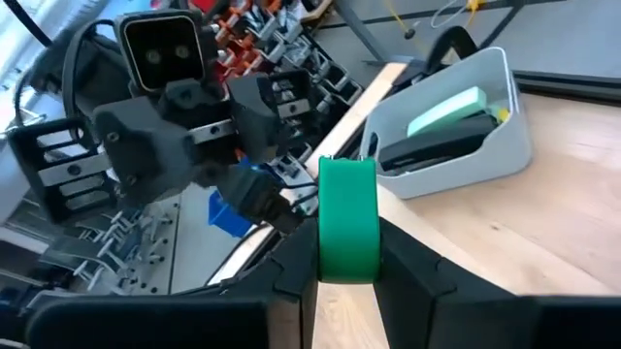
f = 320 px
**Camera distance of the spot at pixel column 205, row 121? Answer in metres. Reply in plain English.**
The z-distance from the camera to the spot at pixel column 205, row 121 is 0.212 m.

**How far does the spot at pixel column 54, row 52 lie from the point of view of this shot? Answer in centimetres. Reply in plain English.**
From the viewpoint of this photo, the spot at pixel column 54, row 52 is 23.4 cm away.

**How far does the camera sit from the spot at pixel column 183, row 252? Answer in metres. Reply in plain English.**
The distance between the lens and the spot at pixel column 183, row 252 is 3.426 m.

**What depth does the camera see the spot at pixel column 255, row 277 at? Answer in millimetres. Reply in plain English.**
In this image, the depth of the spot at pixel column 255, row 277 is roughly 64 mm.

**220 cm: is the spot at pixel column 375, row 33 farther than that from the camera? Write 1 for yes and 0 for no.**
1

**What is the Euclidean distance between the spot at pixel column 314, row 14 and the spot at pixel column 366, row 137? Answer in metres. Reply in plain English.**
The distance separating the spot at pixel column 314, row 14 and the spot at pixel column 366, row 137 is roughly 1.784 m.

